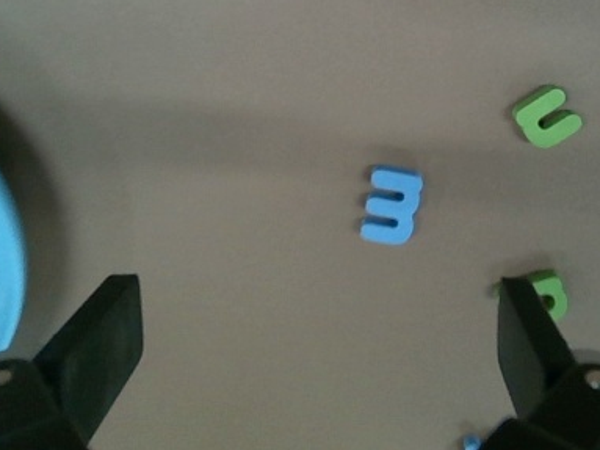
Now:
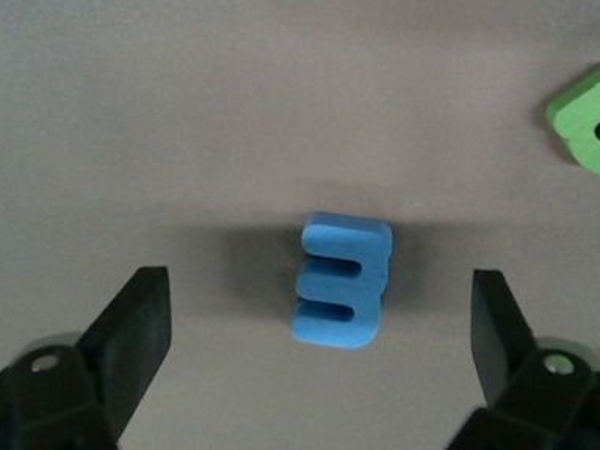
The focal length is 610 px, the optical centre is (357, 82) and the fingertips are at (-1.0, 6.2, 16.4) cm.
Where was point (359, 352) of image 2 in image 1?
[400, 246]
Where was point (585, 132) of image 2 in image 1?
[532, 123]
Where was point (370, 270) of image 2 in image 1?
[409, 198]
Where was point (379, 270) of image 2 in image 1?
[414, 198]
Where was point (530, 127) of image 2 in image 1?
[502, 119]
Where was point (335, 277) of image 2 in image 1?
[389, 201]
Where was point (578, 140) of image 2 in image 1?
[529, 127]
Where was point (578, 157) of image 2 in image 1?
[529, 137]
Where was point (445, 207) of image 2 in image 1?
[453, 163]
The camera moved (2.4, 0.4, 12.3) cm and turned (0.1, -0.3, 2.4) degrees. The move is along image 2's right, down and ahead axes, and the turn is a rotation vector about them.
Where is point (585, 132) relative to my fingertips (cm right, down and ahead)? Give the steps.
Same point in image 1: (532, 123)
Lens distortion: small
Without the rotation = (532, 123) rotated by (-0.1, 0.3, -2.4) degrees = (537, 117)
Shift in x = 537 − 585 = -48 px
Pixels from centre = 537 − 357 = 180 px
Depth = (focal length × move right − pixels from centre × move ahead) / shift = (610 × 2.4 − 180 × 12.3) / (-48) = (1464 − 2214) / (-48) = -750 / (-48) = 15.6 cm
Right of the camera = (x − centre x) × depth / focal length = (585 − 357) × 15.6 / 610 = 5.8 cm
Down from the camera = (y − centre y) × depth / focal length = (132 − 82) × 15.6 / 610 = 1.3 cm
From the fingertips = (right, down, depth) − fingertips = (5.8, 1.3, 15.6) − (-1.0, 6.2, 16.4) = (6.8, -4.9, -0.8) cm
Would the fingertips close on that exact spot? no
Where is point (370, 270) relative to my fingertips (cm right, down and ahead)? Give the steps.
Same point in image 1: (409, 198)
Lens distortion: small
Without the rotation = (409, 198) rotated by (-0.1, 0.3, -2.4) degrees = (417, 197)
Shift in y = 197 − 270 = -73 px
Pixels from centre = 197 − 82 = 115 px
Depth = (focal length × move down − pixels from centre × move ahead) / shift = (610 × 0.4 − 115 × 12.3) / (-73) = (244 − 1414.5) / (-73) = -1170.5 / (-73) = 16.0 cm
Right of the camera = (x − centre x) × depth / focal length = (370 − 357) × 16.0 / 610 = 0.3 cm
Down from the camera = (y − centre y) × depth / focal length = (270 − 82) × 16.0 / 610 = 4.9 cm
From the fingertips = (right, down, depth) − fingertips = (0.3, 4.9, 16.0) − (-1.0, 6.2, 16.4) = (1.3, -1.3, -0.4) cm
Would the fingertips close on that exact spot? maybe
